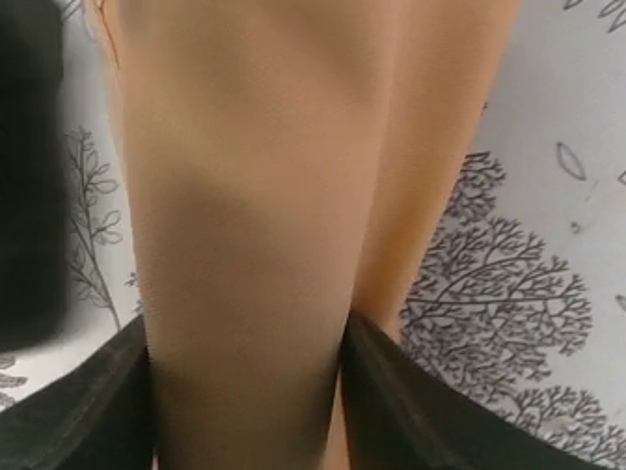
Query: Camera-to-point (176, 306) range?
Result: approx. 124 millimeters
Query: Camera-to-point (435, 10) range?
Result: approx. 127 millimeters
Query: Camera-to-point (97, 15) range?
Result: approx. 149 millimeters
Query: Camera-to-point (431, 260) range?
Result: approx. 146 millimeters
Query: Camera-to-point (476, 178) range?
Result: approx. 140 millimeters
Query: Camera-to-point (291, 129) range?
Result: approx. 115 millimeters
